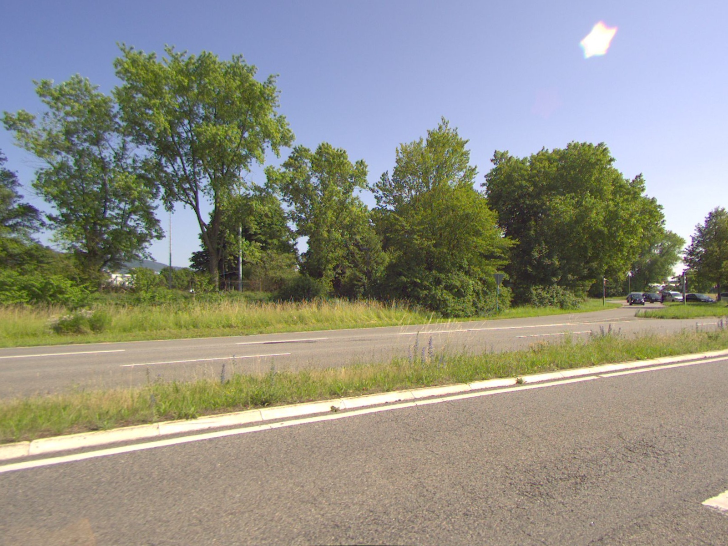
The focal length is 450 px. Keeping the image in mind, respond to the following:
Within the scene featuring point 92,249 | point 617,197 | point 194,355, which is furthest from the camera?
point 617,197

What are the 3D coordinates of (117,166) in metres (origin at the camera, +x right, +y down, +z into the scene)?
(-16.22, -6.70, 29.55)

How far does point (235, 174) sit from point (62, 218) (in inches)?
452

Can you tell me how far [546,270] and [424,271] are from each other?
19.0 meters

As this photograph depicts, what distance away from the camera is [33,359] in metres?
9.95

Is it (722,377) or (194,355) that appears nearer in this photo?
(722,377)

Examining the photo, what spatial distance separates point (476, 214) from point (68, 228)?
2448 cm

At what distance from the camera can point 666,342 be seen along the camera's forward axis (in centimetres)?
1014

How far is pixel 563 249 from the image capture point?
3991 centimetres

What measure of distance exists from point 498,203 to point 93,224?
115 feet

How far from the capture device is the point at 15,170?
26.5 metres

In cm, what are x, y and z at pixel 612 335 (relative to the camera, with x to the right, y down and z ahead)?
(569, 138, 1023)

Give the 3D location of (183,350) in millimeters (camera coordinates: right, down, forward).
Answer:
(-4586, 1891, 11373)

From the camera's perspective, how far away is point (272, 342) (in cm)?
1294

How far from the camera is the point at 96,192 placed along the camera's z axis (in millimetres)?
28212

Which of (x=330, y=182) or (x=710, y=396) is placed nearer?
(x=710, y=396)

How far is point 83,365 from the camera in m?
9.02

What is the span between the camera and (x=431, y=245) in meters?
26.6

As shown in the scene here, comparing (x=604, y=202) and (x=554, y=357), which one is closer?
(x=554, y=357)

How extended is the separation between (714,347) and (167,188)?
3397cm

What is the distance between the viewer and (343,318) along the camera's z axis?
22.4 meters

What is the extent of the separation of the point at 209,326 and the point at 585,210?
3356cm

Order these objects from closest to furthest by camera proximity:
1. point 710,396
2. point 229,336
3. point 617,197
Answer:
point 710,396
point 229,336
point 617,197
